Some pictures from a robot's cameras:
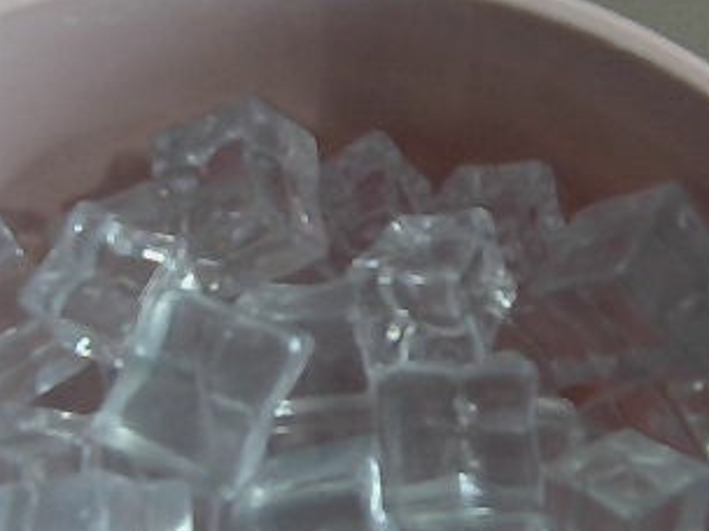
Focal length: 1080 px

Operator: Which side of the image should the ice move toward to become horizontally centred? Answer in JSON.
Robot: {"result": "right"}
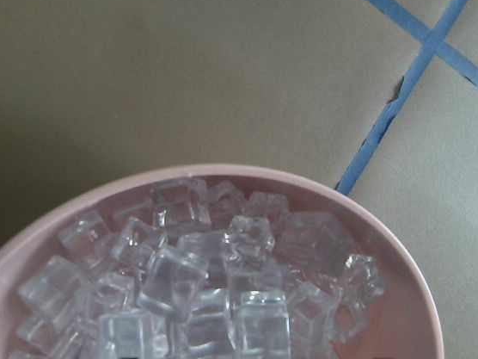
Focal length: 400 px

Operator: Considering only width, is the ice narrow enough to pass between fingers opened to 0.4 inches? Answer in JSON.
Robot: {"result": false}
